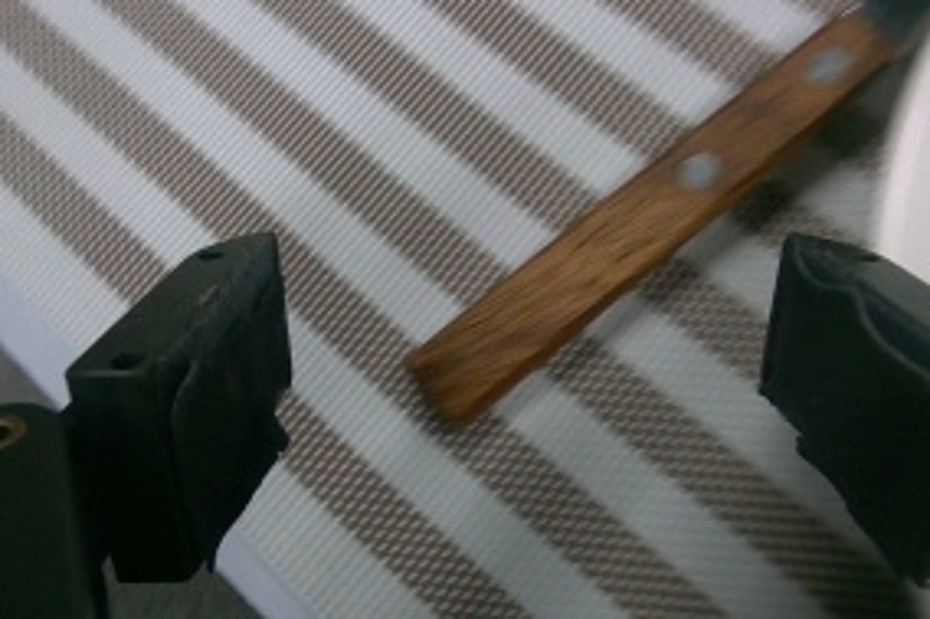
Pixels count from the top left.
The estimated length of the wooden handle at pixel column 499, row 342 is 11.2 cm.
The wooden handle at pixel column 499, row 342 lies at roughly 13.2 cm from the camera.
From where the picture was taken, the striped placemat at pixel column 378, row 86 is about 15.7 cm away.
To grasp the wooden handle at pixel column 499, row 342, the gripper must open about 1.5 cm.
